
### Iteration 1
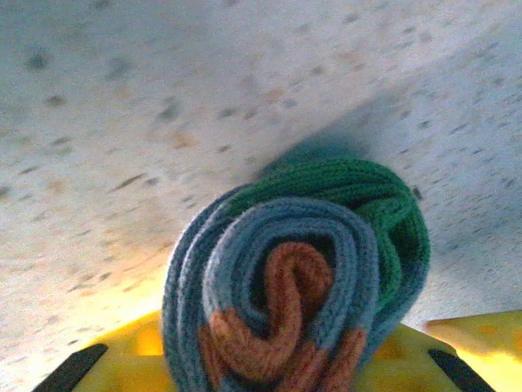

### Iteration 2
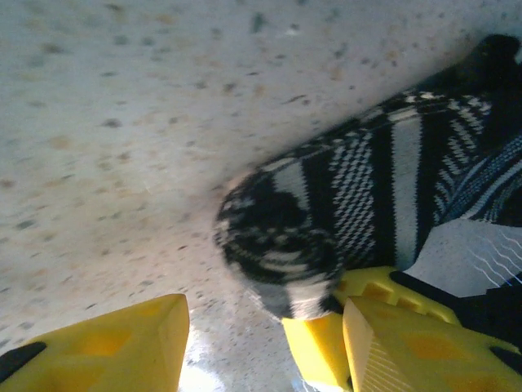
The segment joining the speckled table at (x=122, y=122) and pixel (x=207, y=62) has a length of 0.024 m.
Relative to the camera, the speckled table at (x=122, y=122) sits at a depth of 0.073 m.
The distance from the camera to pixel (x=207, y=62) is 0.072 m.
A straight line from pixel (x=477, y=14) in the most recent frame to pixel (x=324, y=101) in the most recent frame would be 0.058 m long.
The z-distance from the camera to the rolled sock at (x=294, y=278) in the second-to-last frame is 0.060 m.
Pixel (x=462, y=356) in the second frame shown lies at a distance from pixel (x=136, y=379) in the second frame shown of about 0.063 m.
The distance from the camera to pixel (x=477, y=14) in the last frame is 0.100 m.
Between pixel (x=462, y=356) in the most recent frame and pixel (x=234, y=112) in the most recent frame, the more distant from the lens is pixel (x=234, y=112) in the most recent frame.
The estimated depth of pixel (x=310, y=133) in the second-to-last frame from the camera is 0.070 m.
